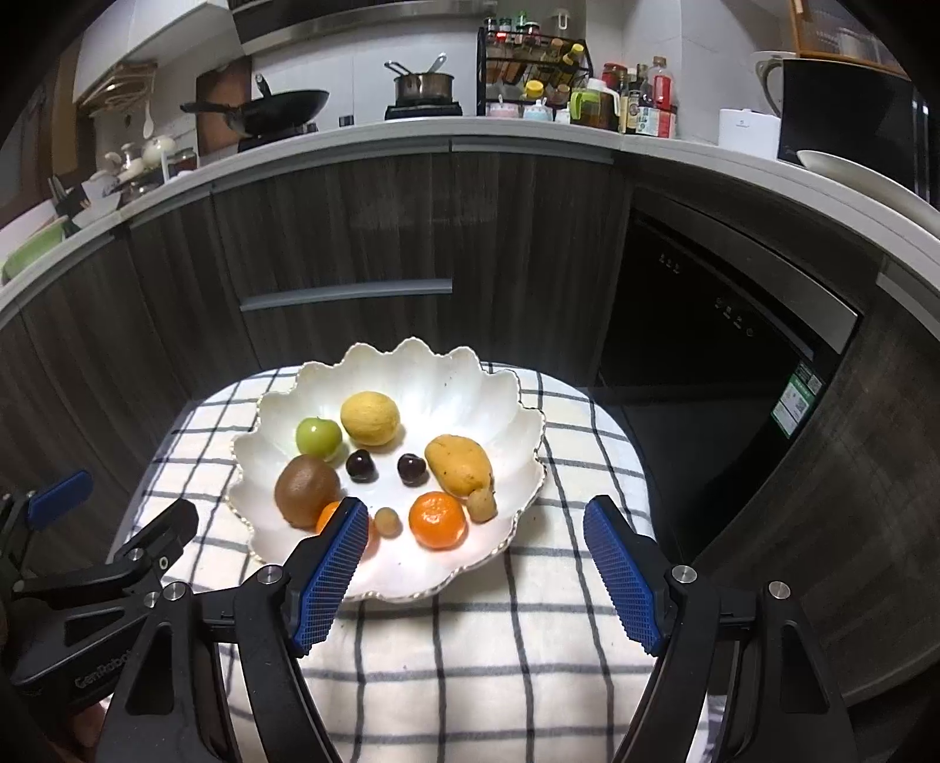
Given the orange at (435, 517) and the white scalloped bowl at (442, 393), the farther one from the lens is the white scalloped bowl.
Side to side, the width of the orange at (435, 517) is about 4 centimetres.
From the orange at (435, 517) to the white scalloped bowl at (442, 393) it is 16 centimetres.
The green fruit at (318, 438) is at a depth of 32 centimetres.
